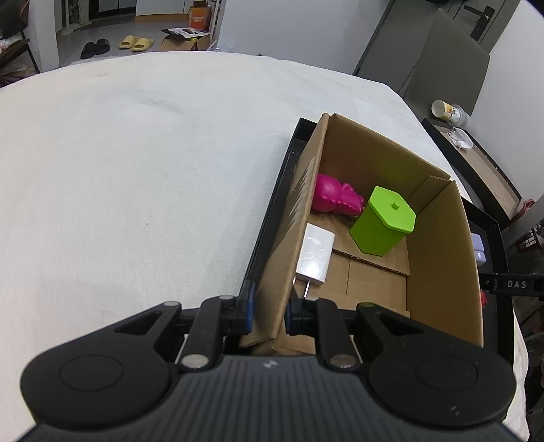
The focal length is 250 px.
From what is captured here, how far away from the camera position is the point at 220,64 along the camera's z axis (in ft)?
1.296

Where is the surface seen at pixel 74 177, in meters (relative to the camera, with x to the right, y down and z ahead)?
(-0.209, -0.054, 0.212)

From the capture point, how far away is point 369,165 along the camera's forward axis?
222 millimetres

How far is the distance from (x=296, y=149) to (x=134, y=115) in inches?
8.68

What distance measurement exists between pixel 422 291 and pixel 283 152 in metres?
0.217

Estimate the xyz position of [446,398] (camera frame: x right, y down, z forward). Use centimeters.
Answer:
(4.2, 4.0, 3.8)

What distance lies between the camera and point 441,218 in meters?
0.203

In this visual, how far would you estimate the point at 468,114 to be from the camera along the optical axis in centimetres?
66.4

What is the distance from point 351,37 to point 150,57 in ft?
4.218

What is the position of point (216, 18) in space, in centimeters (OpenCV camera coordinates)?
(-28.9, -116.6, 104.2)

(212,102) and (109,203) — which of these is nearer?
(109,203)

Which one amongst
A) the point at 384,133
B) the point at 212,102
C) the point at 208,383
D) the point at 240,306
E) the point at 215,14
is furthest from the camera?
the point at 215,14

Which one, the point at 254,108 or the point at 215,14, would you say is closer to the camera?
the point at 254,108

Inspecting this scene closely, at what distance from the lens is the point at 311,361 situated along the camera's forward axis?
0.197 feet

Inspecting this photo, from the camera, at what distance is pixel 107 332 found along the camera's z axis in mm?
64

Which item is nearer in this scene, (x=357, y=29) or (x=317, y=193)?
(x=317, y=193)

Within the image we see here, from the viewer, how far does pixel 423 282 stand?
0.664 ft

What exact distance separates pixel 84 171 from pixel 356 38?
1.552 m

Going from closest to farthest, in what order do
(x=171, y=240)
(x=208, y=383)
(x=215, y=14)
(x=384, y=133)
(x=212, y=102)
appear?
(x=208, y=383)
(x=171, y=240)
(x=212, y=102)
(x=384, y=133)
(x=215, y=14)

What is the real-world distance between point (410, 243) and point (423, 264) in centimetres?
3.6

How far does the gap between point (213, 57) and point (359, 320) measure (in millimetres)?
506

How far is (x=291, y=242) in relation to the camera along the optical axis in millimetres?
135

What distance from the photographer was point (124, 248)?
189 millimetres
